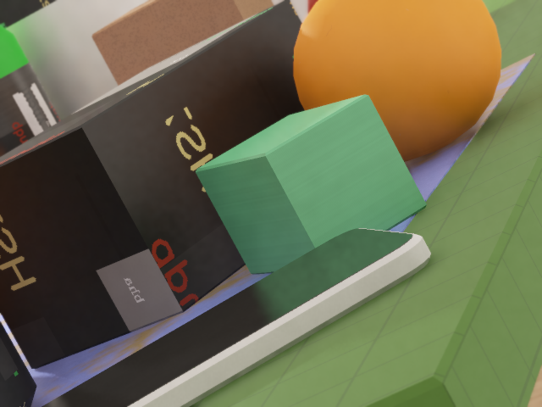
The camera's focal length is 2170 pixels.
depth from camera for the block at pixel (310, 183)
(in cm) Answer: 64.6
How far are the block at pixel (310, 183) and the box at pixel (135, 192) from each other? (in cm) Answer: 8.3
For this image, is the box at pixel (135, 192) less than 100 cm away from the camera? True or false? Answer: true
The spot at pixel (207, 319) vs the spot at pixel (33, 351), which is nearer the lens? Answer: spot at pixel (207, 319)
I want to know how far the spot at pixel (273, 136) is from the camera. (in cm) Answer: 67.6
